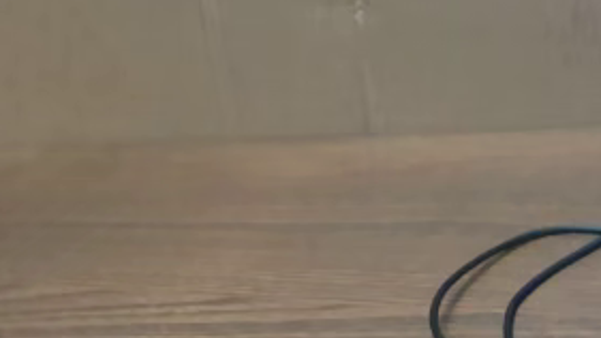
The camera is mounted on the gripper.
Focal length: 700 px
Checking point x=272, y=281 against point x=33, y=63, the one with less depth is point x=272, y=281.
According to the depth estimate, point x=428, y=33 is 60.3cm from the camera.
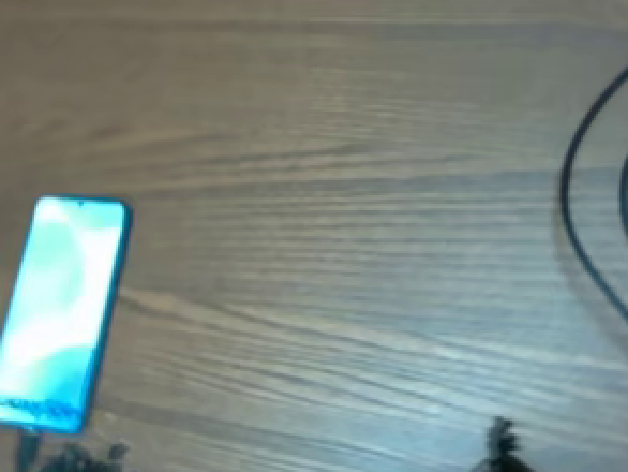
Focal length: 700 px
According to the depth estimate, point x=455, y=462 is 40.0cm from the camera.
